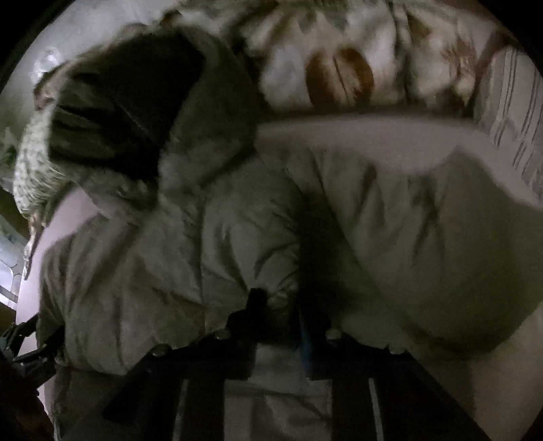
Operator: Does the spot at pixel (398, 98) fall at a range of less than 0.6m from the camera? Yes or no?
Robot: Yes
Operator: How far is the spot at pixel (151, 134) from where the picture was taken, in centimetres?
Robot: The spot at pixel (151, 134) sits about 19cm away.
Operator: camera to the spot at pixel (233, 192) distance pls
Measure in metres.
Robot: 0.16m or so.
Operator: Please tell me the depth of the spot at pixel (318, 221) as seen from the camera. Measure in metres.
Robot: 0.15m.
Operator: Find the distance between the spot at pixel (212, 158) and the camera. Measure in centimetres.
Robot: It's 19cm away.
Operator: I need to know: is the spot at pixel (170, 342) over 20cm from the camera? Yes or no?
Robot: No
